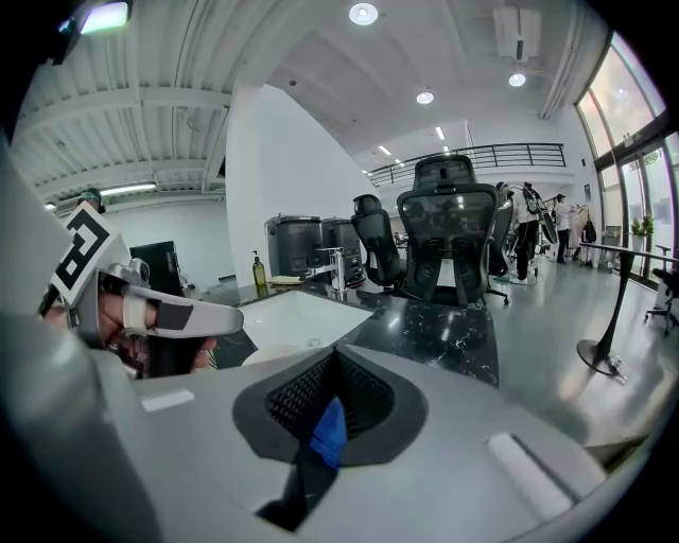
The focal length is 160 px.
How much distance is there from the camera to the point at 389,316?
15.33 inches

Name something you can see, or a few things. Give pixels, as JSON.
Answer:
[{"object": "blue cloth", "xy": [330, 430]}]

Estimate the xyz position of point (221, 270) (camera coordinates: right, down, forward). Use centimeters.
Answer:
(-308.4, 7.5, 363.7)

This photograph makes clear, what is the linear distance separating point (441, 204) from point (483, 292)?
1.805 feet

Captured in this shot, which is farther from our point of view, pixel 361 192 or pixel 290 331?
pixel 361 192

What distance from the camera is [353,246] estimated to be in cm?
228.2

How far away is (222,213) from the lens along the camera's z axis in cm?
358.5

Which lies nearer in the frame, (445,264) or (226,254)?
(445,264)

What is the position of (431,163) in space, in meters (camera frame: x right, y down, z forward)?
(0.439, -0.497, 0.621)

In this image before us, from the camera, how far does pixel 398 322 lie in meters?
0.352

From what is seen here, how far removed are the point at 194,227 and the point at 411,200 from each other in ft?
15.052

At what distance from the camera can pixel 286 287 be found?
2.471ft

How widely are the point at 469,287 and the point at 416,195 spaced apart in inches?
23.08

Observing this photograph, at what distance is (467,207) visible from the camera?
1.978ft

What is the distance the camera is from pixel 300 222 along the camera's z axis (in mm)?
1552

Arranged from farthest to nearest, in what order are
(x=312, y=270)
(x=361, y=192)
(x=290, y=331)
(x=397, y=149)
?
(x=397, y=149) > (x=361, y=192) > (x=312, y=270) > (x=290, y=331)

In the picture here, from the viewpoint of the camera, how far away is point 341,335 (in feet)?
1.123

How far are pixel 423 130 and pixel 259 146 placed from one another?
237.05 inches
